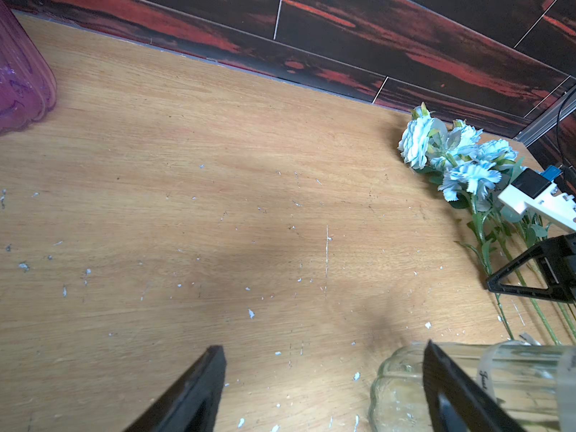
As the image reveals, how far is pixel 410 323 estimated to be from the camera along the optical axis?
0.245 meters

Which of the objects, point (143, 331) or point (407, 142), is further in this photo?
point (407, 142)

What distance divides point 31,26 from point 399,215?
507 mm

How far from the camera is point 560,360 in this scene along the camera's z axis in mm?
95

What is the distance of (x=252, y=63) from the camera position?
1.346 ft

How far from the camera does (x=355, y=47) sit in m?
0.401

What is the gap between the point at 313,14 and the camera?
1.183ft

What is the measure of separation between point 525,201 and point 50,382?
0.450m

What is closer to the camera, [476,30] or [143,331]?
[143,331]

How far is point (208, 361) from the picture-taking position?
85 mm

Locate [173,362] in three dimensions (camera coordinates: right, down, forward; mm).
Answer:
(-82, 100, 187)

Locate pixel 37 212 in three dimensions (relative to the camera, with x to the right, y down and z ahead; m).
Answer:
(-0.198, -0.003, 0.222)

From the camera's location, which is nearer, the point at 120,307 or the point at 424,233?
the point at 120,307

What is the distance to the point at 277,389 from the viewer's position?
190mm

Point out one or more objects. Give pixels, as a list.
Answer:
- purple vase (2, 75)
- blue flowers (462, 160)

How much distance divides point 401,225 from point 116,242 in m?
0.313

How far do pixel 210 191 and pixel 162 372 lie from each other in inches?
6.10

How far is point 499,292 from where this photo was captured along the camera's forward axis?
27.3 cm
